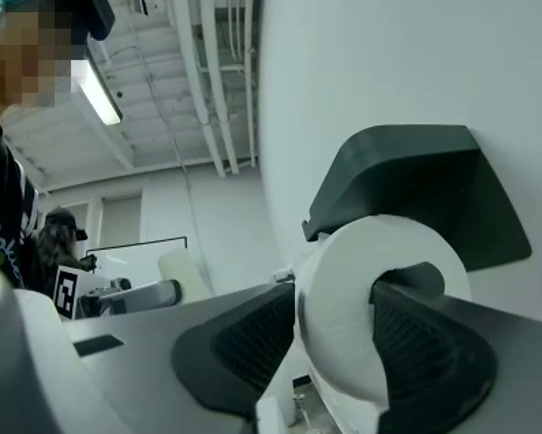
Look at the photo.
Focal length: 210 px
distance camera to the roll at (350, 332): 9.9 cm
camera-nearest of the spot at (262, 71) and the spot at (234, 231): the spot at (262, 71)
the spot at (452, 47) distance from the roll at (350, 332): 20.7 cm
direct distance the spot at (262, 71)–the spot at (269, 49): 33.6 cm
